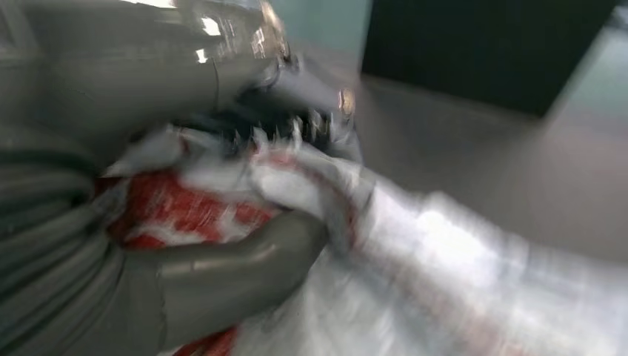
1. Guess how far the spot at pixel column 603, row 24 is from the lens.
6.3 in
